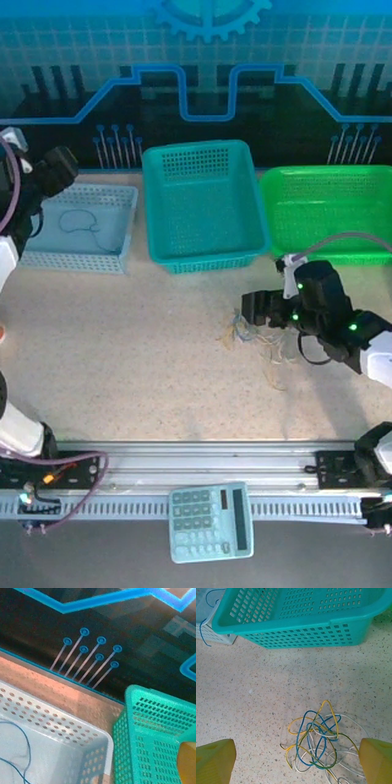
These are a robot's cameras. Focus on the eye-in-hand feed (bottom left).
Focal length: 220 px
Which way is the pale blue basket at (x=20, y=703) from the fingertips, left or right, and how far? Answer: 10.0 centimetres left
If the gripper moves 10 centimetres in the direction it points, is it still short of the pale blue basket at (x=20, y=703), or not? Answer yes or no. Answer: Yes
